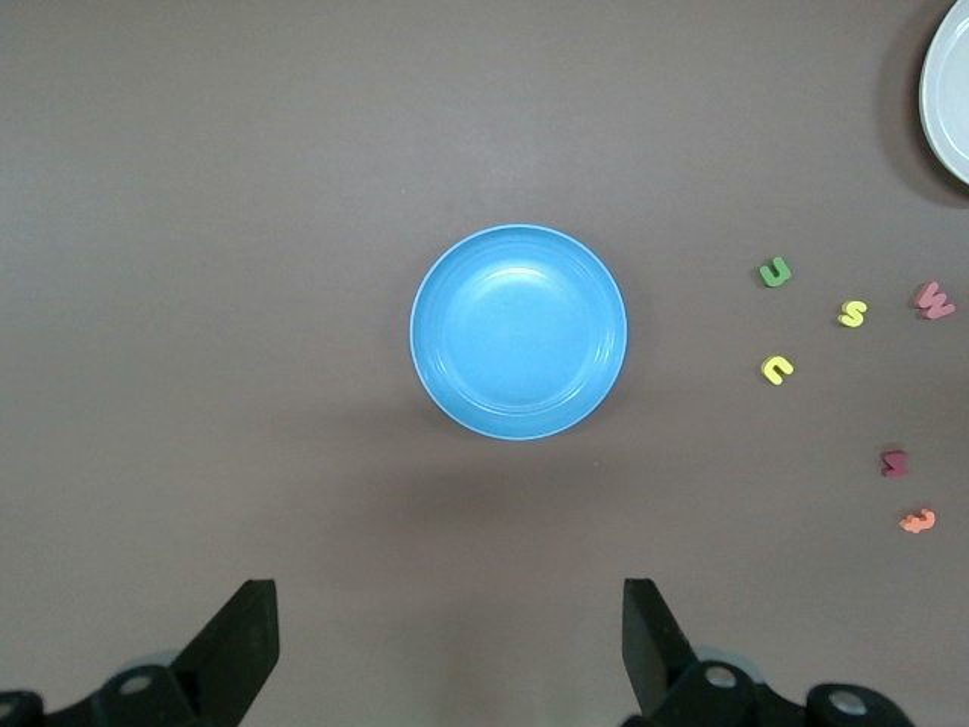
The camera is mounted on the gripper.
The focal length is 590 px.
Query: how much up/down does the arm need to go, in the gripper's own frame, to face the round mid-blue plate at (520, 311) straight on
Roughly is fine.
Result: up by 3 in
